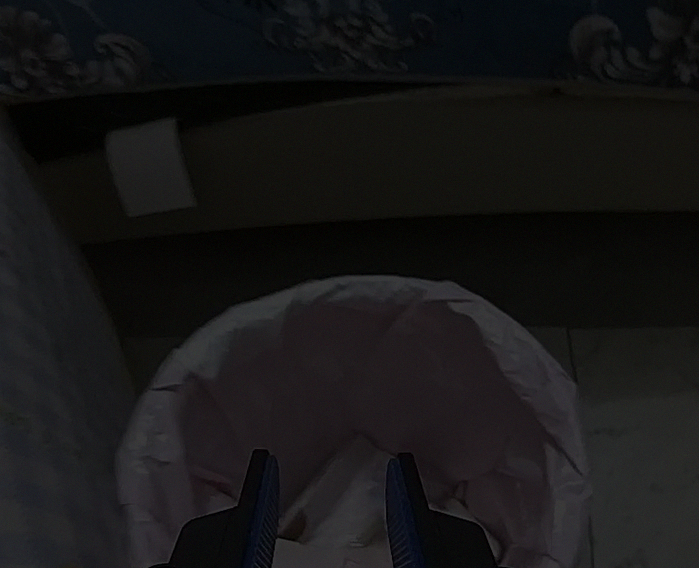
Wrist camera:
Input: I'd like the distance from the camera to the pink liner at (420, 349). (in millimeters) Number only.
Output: 406
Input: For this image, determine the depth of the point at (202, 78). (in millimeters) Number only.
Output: 494
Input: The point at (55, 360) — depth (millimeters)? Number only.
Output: 331
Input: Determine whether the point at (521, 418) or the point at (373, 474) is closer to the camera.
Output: point at (521, 418)
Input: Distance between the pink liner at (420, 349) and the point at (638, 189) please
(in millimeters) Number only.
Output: 348
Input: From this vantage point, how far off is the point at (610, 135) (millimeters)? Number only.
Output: 532
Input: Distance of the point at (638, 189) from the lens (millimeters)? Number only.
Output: 578
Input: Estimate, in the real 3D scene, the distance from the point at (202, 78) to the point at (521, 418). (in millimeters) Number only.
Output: 386
